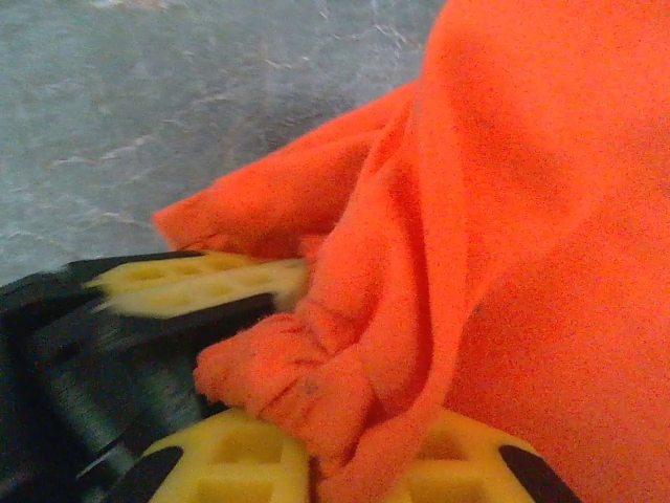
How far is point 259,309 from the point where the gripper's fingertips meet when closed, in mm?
28

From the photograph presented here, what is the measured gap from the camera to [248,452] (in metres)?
0.071

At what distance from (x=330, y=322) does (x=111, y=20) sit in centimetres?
14.6

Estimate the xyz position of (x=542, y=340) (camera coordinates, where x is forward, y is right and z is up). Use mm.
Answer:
(113, 56, -25)

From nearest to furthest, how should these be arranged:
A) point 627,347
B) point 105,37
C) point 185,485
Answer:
point 185,485 → point 627,347 → point 105,37

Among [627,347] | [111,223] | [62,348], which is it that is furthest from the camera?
[111,223]

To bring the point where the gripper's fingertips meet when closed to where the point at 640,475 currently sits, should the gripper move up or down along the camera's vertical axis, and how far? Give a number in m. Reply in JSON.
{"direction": "down", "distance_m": 0.030}

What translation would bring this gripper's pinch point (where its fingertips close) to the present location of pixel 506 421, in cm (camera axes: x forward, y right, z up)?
(2.6, 4.9, -1.6)

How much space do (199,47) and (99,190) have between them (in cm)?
7.4

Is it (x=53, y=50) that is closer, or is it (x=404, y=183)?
(x=404, y=183)

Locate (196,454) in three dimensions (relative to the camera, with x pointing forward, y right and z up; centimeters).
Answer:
(6.2, -2.2, -3.2)

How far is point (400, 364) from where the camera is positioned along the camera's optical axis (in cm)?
6.4

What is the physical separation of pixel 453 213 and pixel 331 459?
0.045 m

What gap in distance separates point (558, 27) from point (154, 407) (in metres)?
0.123

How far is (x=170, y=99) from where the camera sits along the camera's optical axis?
14.8 centimetres

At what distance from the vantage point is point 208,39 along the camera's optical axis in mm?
138

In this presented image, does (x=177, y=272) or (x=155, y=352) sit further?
(x=177, y=272)

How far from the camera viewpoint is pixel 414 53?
0.394 feet

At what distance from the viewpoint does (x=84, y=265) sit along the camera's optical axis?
111 millimetres

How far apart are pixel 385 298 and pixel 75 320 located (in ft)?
0.209

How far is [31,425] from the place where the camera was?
2.54 inches

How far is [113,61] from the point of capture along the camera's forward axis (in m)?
0.152

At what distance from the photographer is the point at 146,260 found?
0.119m

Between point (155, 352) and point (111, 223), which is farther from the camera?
point (111, 223)

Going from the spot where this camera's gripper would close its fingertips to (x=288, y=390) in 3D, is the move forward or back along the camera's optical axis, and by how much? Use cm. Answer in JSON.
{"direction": "back", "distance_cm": 2.6}

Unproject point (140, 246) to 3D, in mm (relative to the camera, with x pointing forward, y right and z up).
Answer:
(170, -83, 1)

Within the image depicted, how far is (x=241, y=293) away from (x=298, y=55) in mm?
80
